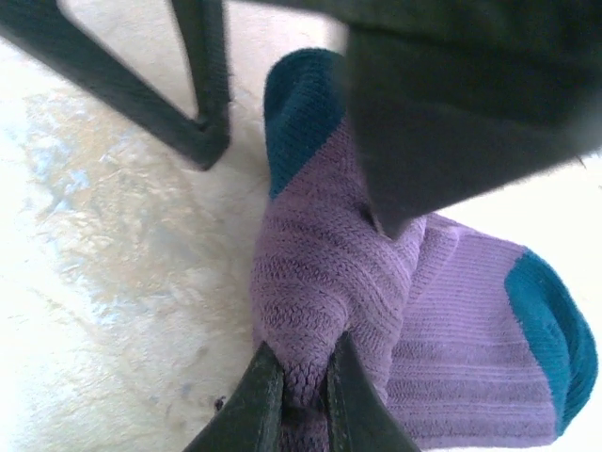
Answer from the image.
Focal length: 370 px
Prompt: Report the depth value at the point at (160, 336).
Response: About 10.1 cm from the camera.

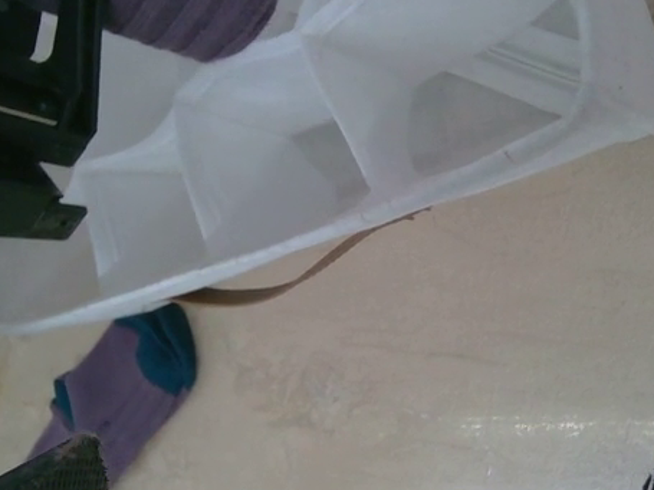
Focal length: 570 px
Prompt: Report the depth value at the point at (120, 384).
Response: About 41.3 cm from the camera.

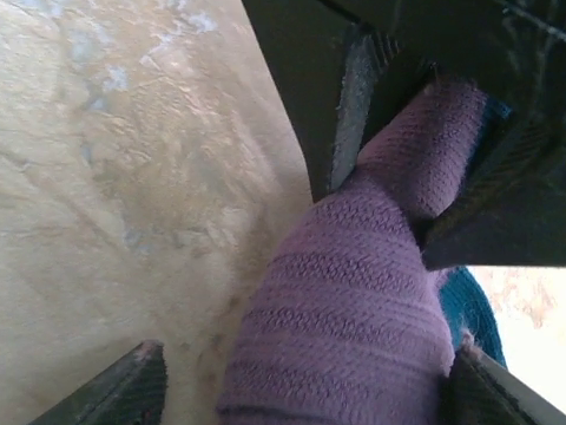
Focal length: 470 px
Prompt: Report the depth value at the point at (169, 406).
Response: About 10.2 cm from the camera.

